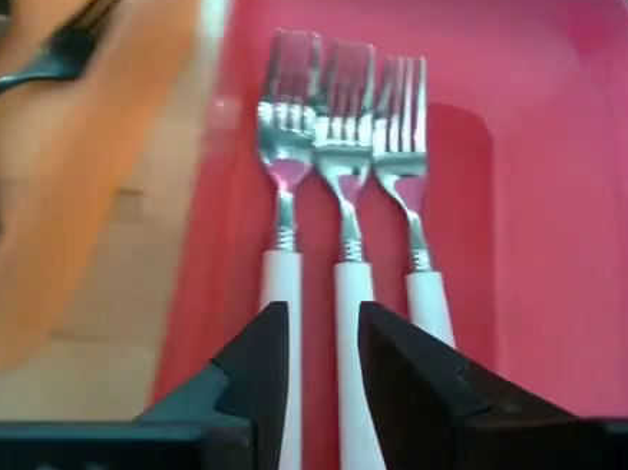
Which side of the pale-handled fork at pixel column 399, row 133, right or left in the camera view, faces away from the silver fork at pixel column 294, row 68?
right
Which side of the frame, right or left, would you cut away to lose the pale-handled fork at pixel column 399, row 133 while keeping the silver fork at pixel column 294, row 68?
right
